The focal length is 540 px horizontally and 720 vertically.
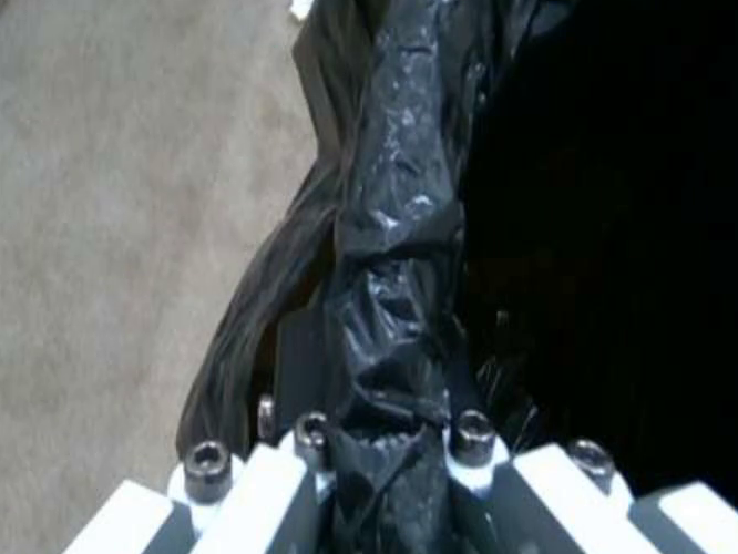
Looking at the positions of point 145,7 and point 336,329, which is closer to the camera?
point 336,329

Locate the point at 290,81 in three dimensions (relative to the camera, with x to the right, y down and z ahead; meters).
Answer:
(-0.108, -0.200, 0.738)

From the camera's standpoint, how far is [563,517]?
0.225 ft

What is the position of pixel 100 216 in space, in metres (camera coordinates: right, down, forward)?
(-0.308, -0.052, 0.593)

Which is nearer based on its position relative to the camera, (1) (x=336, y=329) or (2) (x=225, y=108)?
(1) (x=336, y=329)

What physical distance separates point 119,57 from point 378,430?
72.7 cm

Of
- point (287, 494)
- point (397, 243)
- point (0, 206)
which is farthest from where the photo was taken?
point (0, 206)

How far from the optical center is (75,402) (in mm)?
509

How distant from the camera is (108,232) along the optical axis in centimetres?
58.8

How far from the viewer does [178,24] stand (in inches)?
28.95

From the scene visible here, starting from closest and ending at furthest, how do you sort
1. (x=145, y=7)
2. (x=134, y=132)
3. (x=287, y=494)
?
(x=287, y=494) < (x=134, y=132) < (x=145, y=7)

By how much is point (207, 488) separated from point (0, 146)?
0.671 metres

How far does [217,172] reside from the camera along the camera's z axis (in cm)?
65.8

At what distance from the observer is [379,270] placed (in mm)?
92

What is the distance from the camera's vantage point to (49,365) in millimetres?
515

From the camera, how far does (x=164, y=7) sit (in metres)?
0.741

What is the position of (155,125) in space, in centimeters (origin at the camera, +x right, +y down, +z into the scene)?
(-26.8, -14.3, 66.1)

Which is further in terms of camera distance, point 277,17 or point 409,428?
point 277,17

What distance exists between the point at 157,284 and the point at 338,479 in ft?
1.800

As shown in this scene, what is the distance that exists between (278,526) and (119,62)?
732mm

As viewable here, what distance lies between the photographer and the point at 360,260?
3.64 inches

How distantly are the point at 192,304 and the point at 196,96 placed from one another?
0.756ft

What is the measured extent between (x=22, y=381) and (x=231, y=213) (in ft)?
0.865
